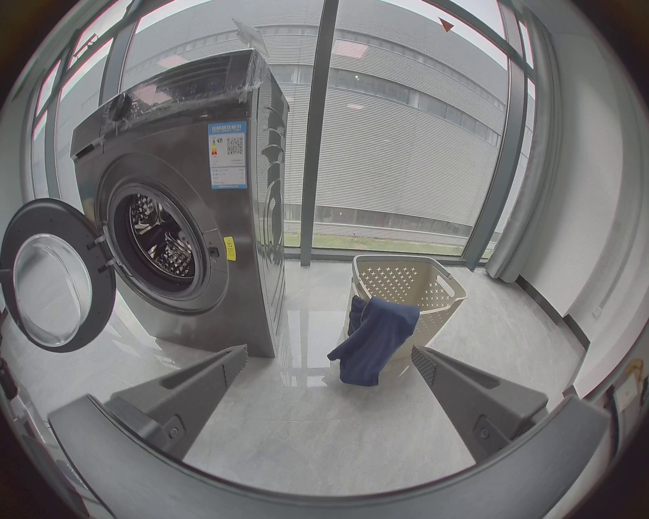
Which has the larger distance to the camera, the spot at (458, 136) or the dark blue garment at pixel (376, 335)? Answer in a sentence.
Between the spot at (458, 136) and the dark blue garment at pixel (376, 335), the greater distance from the camera belongs to the spot at (458, 136).
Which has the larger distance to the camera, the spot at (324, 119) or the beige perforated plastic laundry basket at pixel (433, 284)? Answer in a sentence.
Between the spot at (324, 119) and the beige perforated plastic laundry basket at pixel (433, 284), the greater distance from the camera belongs to the spot at (324, 119).
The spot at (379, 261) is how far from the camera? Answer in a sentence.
The range from the camera to the spot at (379, 261) is 64.3 centimetres.
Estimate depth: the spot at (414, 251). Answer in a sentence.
The estimated depth of the spot at (414, 251) from the camera is 137.2 centimetres.
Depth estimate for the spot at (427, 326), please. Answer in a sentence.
The range from the camera to the spot at (427, 326) is 50.7 centimetres.
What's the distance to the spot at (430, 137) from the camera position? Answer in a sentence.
The camera sees the spot at (430, 137) at a depth of 89.1 centimetres.
